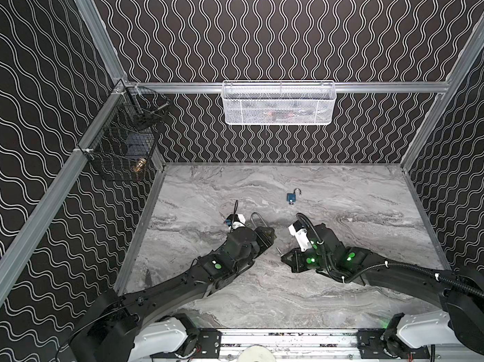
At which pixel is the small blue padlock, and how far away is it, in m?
(291, 198), 1.090 m
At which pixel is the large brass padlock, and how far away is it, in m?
(251, 221), 1.057 m
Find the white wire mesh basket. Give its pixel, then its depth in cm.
(260, 104), 61.6 cm
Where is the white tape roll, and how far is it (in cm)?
(260, 354), 73.8 cm
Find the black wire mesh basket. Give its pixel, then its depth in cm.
(123, 148), 93.6 cm
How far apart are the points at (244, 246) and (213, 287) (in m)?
0.115
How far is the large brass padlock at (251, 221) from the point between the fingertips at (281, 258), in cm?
28.1
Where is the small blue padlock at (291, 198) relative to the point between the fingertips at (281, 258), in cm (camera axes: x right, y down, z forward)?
5.4, -18.6, 27.3
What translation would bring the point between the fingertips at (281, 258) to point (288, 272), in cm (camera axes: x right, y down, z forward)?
2.9, 7.2, 8.8
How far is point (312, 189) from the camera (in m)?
1.146
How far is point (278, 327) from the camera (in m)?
0.794
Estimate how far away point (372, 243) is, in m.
0.973
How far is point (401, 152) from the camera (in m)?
1.214
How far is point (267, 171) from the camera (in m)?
1.205
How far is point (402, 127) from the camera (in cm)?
110.8
